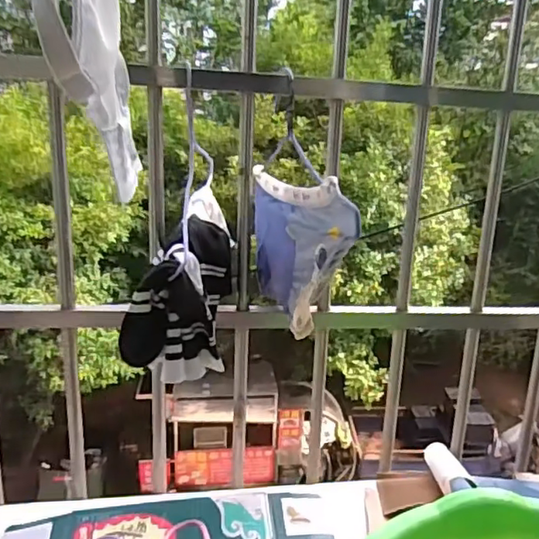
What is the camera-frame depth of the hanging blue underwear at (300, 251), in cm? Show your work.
Edge pixels: (298, 186), (301, 339)
Real size parallel to the image plane ≈ 19.9 cm
Apparent size = √((301 - 298)² + (339 - 186)²) = 153 px
Focal length ≈ 580 px
Depth = focal length · real size / apparent size = 580 · 19.9 / 153 = 75.4 cm
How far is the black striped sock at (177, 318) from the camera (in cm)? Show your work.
Edge pixels: (171, 253), (170, 383)
Real size parallel to the image plane ≈ 14.9 cm
Apparent size = √((171 - 170)² + (383 - 253)²) = 130 px
Depth = focal length · real size / apparent size = 580 · 14.9 / 130 = 66.5 cm
